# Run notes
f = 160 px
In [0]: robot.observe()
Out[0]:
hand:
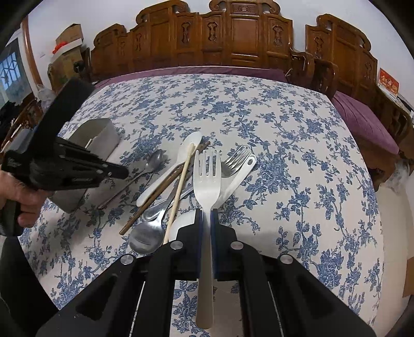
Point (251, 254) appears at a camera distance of 72 mm.
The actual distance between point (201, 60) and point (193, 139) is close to 1110 mm.
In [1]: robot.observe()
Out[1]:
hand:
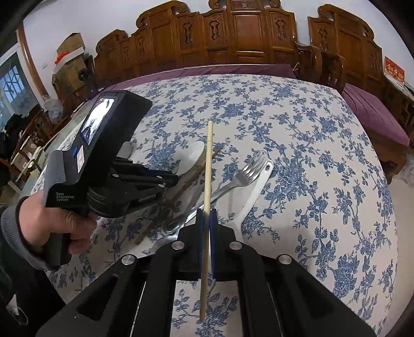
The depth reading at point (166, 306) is 39 mm.
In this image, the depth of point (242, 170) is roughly 241 mm.
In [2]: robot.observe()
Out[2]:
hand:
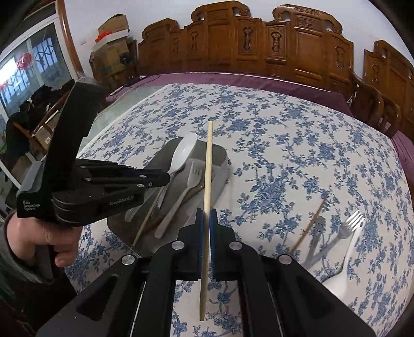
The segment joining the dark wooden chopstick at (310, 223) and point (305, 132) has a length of 248 mm.
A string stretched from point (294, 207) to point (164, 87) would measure 754 mm.
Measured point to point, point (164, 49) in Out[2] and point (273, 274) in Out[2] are 1813 mm apart.
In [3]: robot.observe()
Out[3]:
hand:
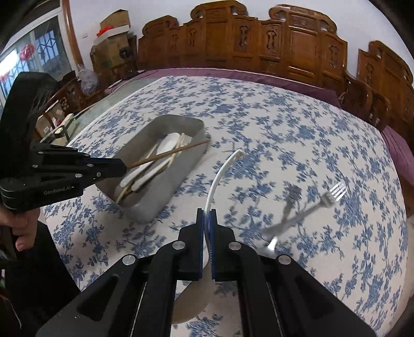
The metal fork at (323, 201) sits 212 mm from the camera.
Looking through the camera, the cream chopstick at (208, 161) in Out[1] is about 150 mm away.
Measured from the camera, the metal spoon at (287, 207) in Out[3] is 218 mm away.
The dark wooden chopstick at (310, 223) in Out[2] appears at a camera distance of 206 mm.
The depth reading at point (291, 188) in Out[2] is 253 mm.
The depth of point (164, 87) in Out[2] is 687 mm.
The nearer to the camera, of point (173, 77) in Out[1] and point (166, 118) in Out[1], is point (166, 118) in Out[1].
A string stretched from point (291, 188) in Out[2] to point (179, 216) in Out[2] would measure 199 mm.
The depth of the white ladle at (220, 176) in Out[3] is 165 mm.
